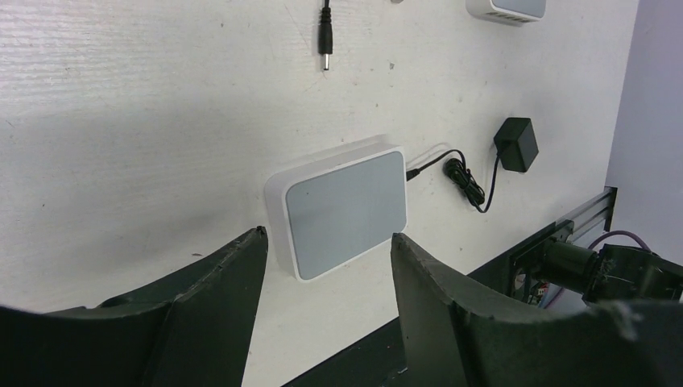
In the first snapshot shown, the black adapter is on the right.
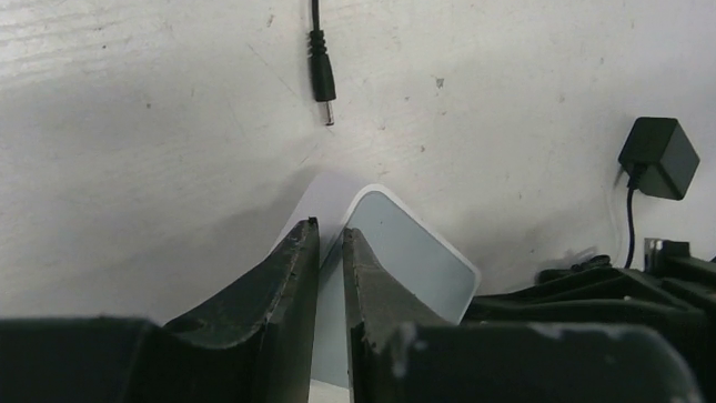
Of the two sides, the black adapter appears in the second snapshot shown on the right.
